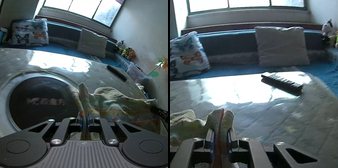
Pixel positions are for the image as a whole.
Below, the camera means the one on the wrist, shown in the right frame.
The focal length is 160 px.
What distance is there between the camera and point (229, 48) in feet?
6.188

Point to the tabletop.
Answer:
(285, 121)

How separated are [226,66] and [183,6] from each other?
1.326 metres

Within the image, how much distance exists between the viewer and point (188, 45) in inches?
64.85

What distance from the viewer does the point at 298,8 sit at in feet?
8.624

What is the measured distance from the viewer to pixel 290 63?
5.939ft

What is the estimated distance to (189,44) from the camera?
5.422 ft

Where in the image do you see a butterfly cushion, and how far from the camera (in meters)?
(179,56), 1.579 meters

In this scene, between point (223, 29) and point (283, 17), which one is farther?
point (283, 17)

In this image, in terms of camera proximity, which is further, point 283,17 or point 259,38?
point 283,17

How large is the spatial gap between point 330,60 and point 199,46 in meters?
1.592

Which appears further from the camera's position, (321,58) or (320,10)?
(320,10)

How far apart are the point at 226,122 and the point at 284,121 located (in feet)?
0.860

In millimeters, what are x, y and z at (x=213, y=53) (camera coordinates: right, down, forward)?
(-471, -372, 1868)

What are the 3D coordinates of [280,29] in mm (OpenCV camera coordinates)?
(333, -633, 1808)

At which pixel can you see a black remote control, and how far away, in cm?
(282, 80), 54.0 cm

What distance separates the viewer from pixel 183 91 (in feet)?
1.708

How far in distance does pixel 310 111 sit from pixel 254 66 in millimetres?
1470

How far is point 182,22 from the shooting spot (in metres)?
2.115

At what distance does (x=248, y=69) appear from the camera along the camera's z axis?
1729mm
